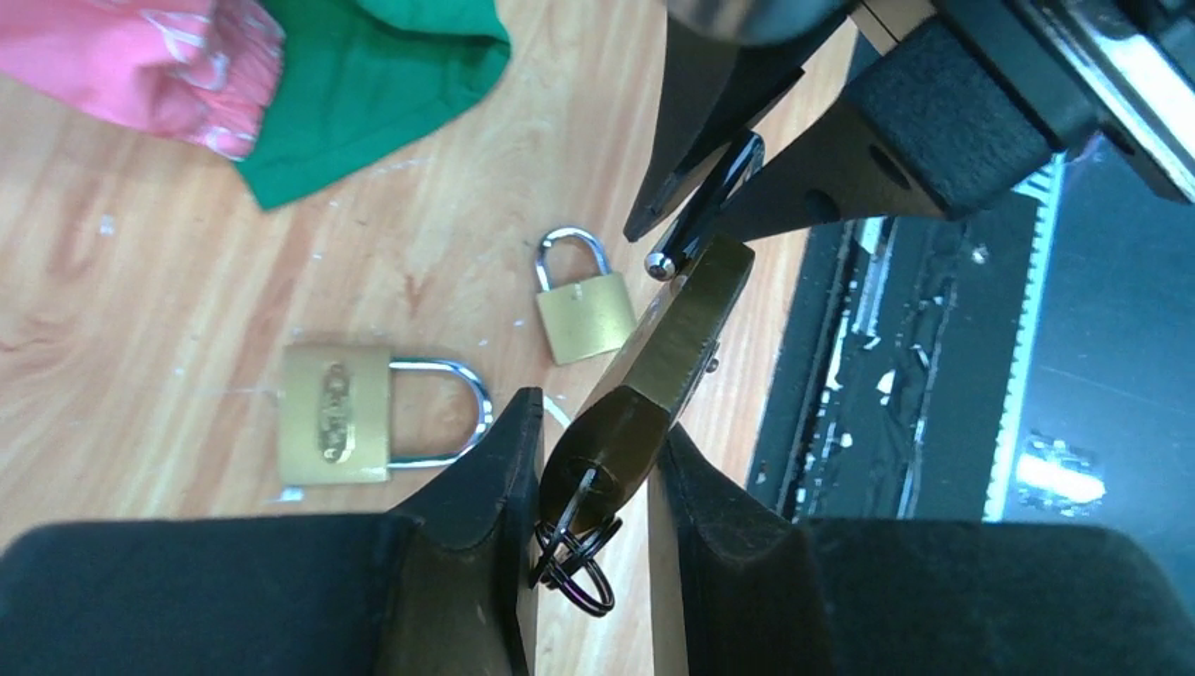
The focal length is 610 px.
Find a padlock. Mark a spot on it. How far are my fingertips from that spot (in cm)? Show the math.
Where the fingertips would meet: pixel (605, 420), depth ≈ 14.9 cm
Padlock: pixel (586, 313), depth ≈ 31.9 cm
Forward = object depth − fingertip depth = 31.9 − 14.9 = 17.0 cm
Right of the fingertips ≈ -1.0 cm
Down from the fingertips ≈ -3.5 cm
Total distance = √(forward² + right² + down²) = √(17.0² + (-1.0)² + (-3.5)²) = 17.4 cm
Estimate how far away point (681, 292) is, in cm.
11.1
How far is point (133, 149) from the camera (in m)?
0.300
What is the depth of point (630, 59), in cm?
35.7
